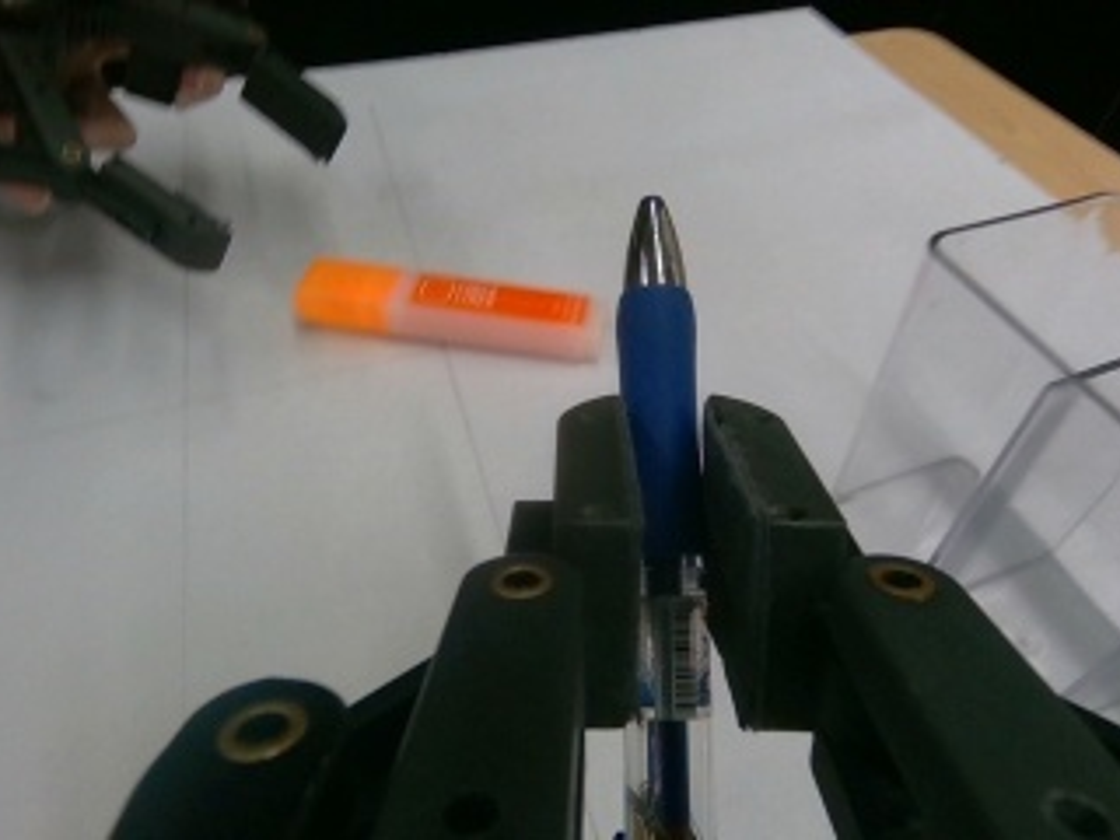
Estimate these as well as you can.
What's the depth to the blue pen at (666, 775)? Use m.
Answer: 0.087 m
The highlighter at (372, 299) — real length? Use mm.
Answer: 113 mm
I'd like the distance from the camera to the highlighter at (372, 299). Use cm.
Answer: 27.9 cm
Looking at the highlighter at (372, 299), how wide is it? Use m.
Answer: 0.024 m
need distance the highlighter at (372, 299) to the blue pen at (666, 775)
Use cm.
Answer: 22.8 cm
